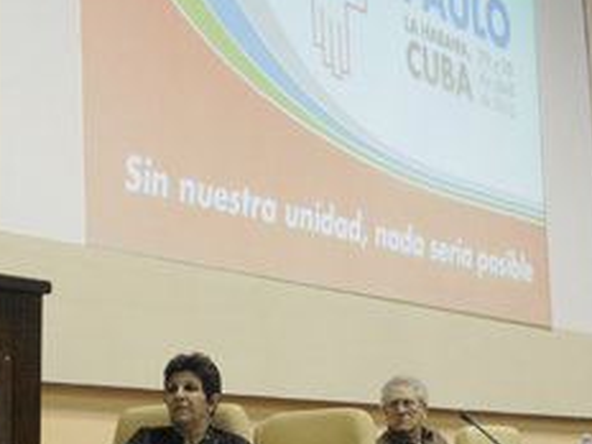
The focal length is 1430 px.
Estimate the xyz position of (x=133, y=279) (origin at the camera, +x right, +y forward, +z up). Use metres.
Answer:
(-0.50, 4.36, -0.18)

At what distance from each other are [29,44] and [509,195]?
9.89ft

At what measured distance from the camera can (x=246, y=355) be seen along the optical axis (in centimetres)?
480

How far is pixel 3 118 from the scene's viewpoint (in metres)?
4.01

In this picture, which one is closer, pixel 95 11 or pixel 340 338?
pixel 95 11

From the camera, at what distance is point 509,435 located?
4.65 meters

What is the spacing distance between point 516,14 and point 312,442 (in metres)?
3.56

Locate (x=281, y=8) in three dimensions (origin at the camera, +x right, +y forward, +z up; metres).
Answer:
(-0.05, 5.14, 0.77)

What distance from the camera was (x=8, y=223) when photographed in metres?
3.97

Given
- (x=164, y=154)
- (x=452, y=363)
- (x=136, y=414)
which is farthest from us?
(x=452, y=363)

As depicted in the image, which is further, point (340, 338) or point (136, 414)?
point (340, 338)

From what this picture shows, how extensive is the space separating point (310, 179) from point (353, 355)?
0.67 meters

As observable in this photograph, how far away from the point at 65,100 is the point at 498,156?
2.78m

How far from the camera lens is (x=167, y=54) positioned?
182 inches

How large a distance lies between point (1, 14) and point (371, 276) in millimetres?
2028

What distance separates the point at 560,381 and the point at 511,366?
507mm

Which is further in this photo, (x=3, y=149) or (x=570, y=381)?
(x=570, y=381)

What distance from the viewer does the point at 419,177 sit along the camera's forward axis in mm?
5851

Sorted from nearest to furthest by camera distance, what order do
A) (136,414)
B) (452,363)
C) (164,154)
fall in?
1. (136,414)
2. (164,154)
3. (452,363)

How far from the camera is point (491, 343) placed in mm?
6276

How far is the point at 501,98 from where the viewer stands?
21.6 feet

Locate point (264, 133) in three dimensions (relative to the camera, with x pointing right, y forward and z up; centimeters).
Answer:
(-11, 502, 31)

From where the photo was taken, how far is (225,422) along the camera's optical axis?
3.75m
